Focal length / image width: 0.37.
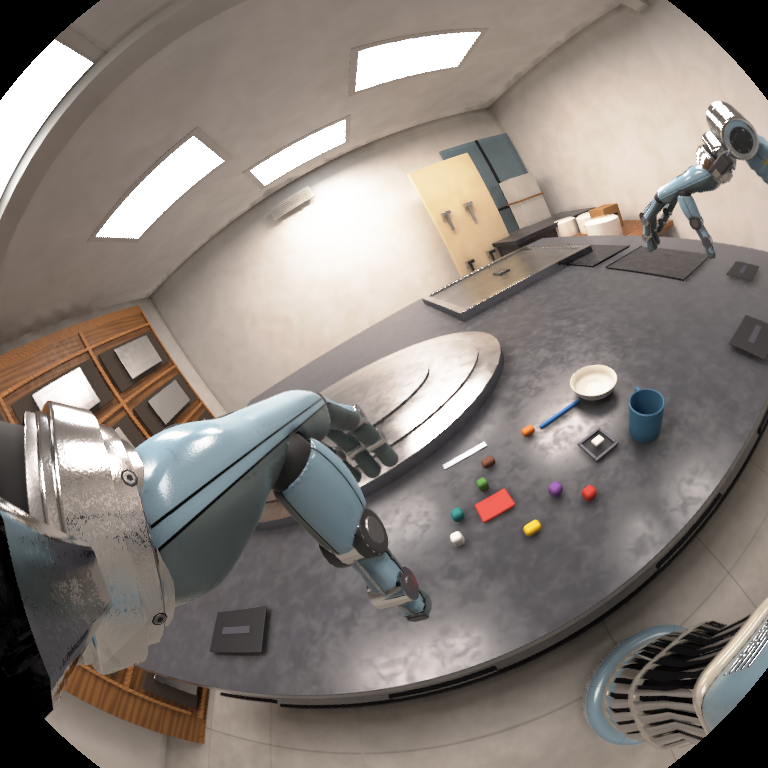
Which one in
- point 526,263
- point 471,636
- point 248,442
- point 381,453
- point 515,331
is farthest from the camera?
point 526,263

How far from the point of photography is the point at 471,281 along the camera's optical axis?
2.037 m

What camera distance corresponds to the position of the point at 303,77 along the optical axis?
3.703 feet

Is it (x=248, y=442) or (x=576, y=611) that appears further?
(x=576, y=611)

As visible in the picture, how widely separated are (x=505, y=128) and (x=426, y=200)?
7.248ft

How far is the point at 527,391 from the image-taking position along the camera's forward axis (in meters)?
0.793

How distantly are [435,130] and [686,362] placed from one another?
4.296 metres

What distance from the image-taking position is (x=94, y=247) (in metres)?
1.307

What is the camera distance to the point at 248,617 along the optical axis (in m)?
0.520

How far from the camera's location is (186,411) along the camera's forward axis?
2.591 m

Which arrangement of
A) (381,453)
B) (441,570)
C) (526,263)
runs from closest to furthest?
(381,453), (441,570), (526,263)

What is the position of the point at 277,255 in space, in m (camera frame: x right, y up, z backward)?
(-1.417, 1.710, -3.390)

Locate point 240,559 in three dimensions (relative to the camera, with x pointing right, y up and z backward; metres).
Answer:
(-0.486, -0.594, -0.763)

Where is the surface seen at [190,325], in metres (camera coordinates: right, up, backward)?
(-2.866, 0.866, -3.537)

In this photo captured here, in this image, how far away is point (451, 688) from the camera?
2.242 feet

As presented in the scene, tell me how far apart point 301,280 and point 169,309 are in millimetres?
2144

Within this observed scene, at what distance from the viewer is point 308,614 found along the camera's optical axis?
501mm

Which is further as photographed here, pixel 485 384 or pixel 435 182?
pixel 435 182

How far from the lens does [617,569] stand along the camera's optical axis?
288 millimetres

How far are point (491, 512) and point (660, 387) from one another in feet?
1.784

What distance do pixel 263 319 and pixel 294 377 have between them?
1.720 meters

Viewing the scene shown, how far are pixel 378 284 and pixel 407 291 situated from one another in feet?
1.351
